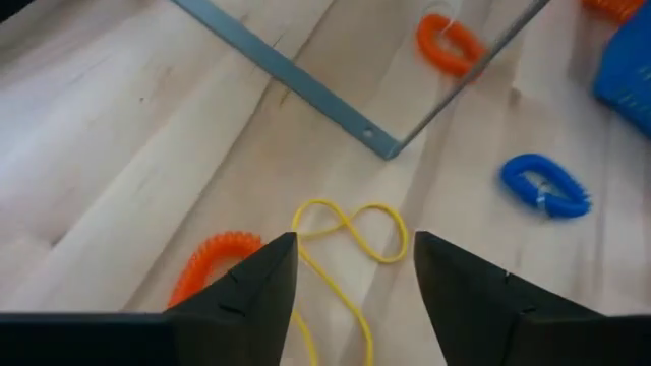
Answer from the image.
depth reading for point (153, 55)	7.1 inches
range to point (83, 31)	6.9 inches
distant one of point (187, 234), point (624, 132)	point (624, 132)
